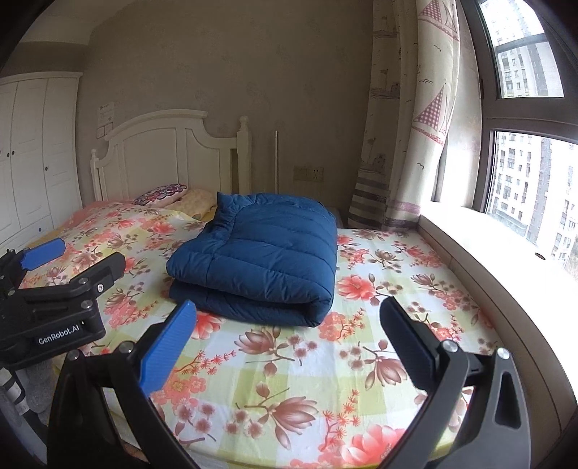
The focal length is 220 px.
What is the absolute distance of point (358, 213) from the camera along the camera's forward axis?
106.4 centimetres

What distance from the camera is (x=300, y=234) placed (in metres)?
0.37

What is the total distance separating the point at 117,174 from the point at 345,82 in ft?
6.12

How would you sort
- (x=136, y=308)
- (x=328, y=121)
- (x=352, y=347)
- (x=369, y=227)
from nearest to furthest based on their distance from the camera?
1. (x=352, y=347)
2. (x=136, y=308)
3. (x=369, y=227)
4. (x=328, y=121)

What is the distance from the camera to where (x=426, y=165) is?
0.54 m

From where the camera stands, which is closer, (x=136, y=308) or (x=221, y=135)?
(x=136, y=308)

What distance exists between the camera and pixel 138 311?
0.32m

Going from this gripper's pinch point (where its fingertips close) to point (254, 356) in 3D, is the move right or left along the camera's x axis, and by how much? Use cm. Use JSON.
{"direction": "left", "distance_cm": 4.6}

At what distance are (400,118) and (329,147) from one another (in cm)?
60.0

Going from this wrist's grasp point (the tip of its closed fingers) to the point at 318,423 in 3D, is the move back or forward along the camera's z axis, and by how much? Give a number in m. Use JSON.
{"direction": "forward", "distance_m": 0.048}

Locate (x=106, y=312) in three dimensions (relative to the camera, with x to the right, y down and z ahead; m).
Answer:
(-0.340, 0.139, 0.294)

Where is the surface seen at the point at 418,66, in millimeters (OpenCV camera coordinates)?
(383, -508, 426)

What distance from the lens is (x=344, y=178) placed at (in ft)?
4.34

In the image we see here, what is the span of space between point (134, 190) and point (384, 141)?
5.812ft

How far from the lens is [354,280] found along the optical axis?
0.43m

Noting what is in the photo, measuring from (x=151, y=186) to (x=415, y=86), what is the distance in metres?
1.70

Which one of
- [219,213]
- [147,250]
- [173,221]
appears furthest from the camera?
[173,221]

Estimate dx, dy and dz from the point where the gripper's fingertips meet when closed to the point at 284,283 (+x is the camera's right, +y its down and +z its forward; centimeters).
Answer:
(-0.6, 2.2, 16.2)

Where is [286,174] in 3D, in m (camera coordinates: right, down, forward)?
(-0.014, -0.398, 1.352)

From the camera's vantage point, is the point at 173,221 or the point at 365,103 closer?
the point at 173,221

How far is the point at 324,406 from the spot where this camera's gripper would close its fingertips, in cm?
17.3

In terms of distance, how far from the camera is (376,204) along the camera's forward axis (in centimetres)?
100.1

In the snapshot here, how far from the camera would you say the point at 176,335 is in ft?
0.29

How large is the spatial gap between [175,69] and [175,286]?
1.61m

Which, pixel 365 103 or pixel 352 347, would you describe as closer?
pixel 352 347

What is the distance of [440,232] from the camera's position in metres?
0.51

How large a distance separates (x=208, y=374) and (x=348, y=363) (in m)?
0.18
